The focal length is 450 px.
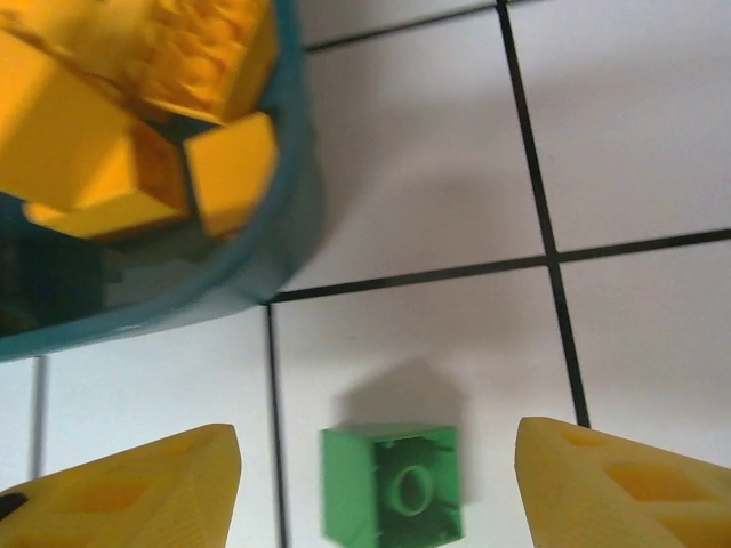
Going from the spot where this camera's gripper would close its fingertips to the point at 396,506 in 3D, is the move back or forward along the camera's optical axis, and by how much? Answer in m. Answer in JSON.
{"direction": "forward", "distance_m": 0.029}

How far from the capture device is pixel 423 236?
158 millimetres

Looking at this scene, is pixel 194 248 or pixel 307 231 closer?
pixel 307 231

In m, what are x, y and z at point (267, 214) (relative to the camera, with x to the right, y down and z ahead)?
(-0.021, -0.014, 0.099)

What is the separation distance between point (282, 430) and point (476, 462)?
6.6 cm

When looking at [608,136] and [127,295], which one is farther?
[127,295]

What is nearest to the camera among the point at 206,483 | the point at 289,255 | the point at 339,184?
the point at 206,483

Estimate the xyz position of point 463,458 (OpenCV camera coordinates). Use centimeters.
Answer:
(3.1, 5.7, 14.3)

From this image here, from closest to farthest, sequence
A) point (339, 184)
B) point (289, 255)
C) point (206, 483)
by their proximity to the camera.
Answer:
point (206, 483)
point (289, 255)
point (339, 184)

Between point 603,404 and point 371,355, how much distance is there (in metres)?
0.074

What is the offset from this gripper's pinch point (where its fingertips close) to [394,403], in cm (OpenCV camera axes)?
(0.8, 0.7, 5.7)

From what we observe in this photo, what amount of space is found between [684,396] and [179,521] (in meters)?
0.140

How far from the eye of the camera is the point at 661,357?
13.6 centimetres

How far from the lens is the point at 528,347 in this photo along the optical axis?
145 mm

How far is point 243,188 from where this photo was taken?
0.155 metres

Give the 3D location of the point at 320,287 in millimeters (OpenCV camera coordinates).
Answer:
(-16, 3, 162)

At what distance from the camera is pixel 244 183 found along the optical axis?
0.509 ft

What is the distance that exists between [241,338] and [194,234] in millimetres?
44

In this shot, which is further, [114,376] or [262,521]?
[114,376]

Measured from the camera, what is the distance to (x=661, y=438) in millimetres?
133

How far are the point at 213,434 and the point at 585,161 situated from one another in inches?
5.57

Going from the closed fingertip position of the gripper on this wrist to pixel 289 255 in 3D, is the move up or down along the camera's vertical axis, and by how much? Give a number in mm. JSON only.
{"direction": "up", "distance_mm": 42}

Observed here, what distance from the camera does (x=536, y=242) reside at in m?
0.150

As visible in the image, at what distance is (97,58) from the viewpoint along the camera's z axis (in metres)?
0.157

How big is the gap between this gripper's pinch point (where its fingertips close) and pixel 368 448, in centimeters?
2.8

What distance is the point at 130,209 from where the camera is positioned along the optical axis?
15.6 cm

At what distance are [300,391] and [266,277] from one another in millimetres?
45
